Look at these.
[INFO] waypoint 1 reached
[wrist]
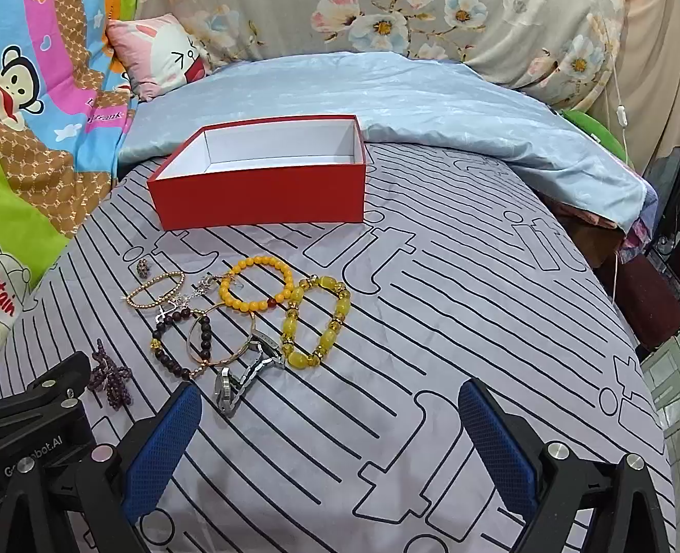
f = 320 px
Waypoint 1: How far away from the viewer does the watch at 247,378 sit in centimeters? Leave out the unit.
19.9

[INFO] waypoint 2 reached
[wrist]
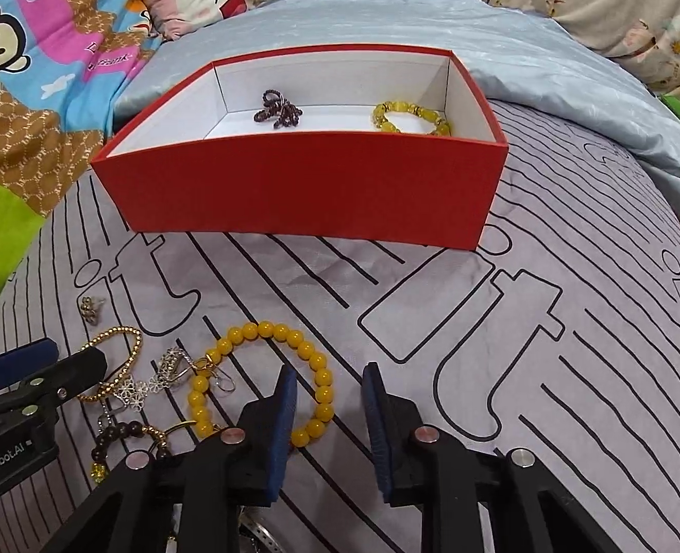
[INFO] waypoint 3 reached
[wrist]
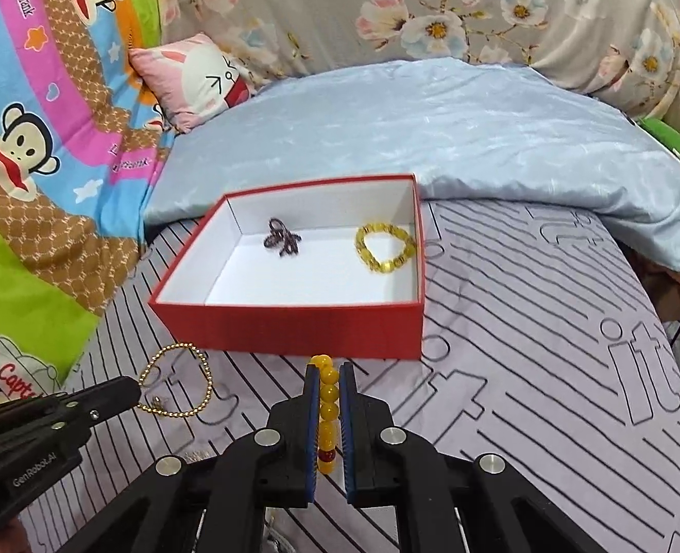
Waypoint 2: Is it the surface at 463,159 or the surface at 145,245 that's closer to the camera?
surface at 463,159

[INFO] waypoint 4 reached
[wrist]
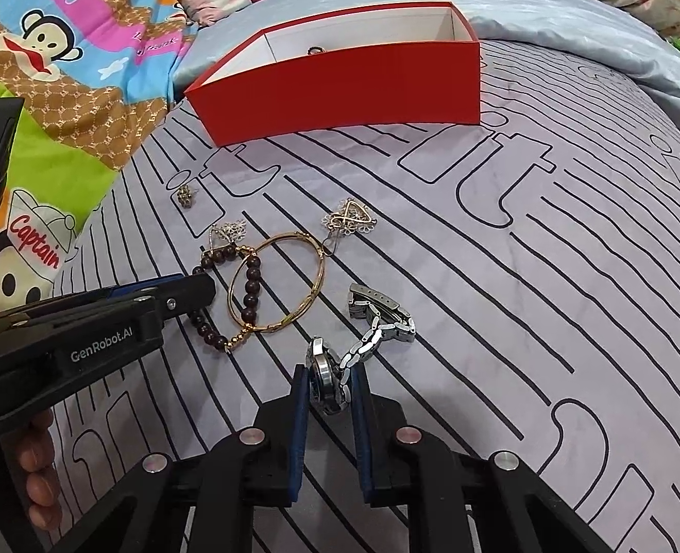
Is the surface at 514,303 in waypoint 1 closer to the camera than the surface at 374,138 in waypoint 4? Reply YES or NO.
NO

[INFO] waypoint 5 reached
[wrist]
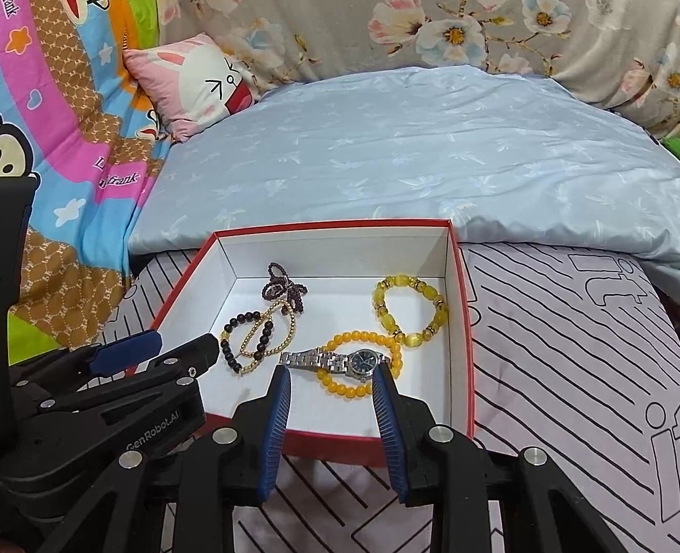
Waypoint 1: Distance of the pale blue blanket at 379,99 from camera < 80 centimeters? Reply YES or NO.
YES

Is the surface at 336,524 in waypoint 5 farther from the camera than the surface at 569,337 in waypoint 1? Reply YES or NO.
NO

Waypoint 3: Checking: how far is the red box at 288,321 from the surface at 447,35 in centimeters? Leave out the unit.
109.0

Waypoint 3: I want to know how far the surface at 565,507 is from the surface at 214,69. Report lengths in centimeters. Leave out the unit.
119.5

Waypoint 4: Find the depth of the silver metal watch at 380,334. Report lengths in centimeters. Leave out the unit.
13.4

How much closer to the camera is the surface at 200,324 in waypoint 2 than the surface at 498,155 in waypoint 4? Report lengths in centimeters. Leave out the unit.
3.1

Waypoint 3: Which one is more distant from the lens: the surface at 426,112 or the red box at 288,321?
surface at 426,112

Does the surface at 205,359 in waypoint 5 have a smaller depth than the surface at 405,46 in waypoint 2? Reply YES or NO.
YES

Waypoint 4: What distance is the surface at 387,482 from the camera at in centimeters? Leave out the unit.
5.8

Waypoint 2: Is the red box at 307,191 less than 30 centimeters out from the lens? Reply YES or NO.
YES

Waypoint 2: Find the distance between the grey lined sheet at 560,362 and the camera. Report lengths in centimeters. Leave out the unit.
12.2

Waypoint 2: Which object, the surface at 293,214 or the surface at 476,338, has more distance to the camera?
surface at 293,214

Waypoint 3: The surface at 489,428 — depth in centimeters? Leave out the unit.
18.6

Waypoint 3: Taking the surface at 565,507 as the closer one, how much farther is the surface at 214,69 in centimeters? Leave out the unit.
68.1

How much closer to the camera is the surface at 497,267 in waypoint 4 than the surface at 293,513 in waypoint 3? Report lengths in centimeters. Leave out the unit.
2.6

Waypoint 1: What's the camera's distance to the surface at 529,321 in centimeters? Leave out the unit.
23.7

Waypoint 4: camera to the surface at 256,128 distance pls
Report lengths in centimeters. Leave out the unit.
24.2

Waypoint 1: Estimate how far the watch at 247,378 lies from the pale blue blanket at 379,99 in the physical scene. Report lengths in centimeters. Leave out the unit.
61.9

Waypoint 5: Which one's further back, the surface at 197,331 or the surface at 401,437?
surface at 197,331

